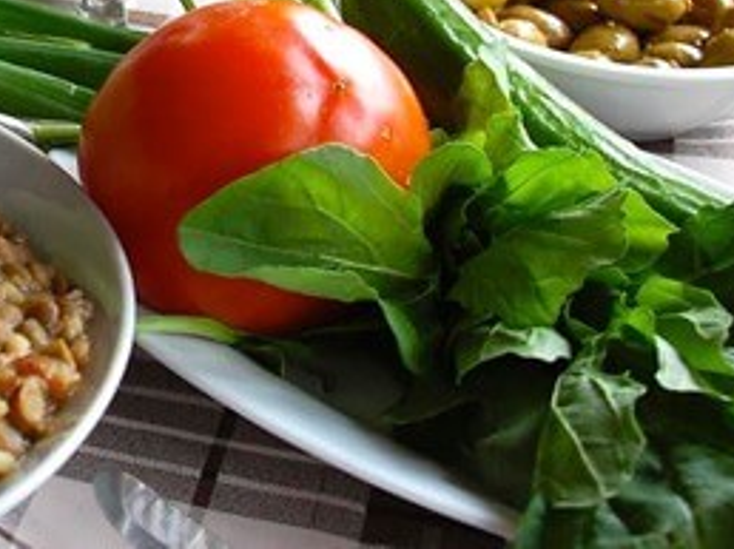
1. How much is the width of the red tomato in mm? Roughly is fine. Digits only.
83
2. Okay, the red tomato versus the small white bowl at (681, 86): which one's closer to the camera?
red tomato
